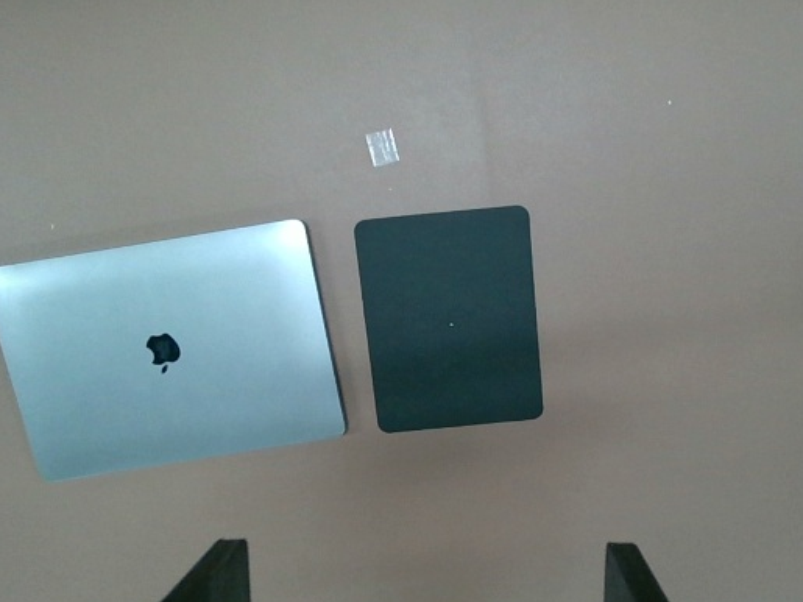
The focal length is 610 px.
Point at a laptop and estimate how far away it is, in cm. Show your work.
Position in the image: (178, 348)
Edges: (11, 377), (325, 326)
Apparent size = sqrt((325 - 11)**2 + (377 - 326)**2) = 318 px
True size ~ 30.5 cm
Depth = focal length * true size / apparent size = 610 * 30.5 / 318 = 58.5 cm
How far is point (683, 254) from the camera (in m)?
0.57
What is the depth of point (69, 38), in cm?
52.6
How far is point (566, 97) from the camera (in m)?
0.54
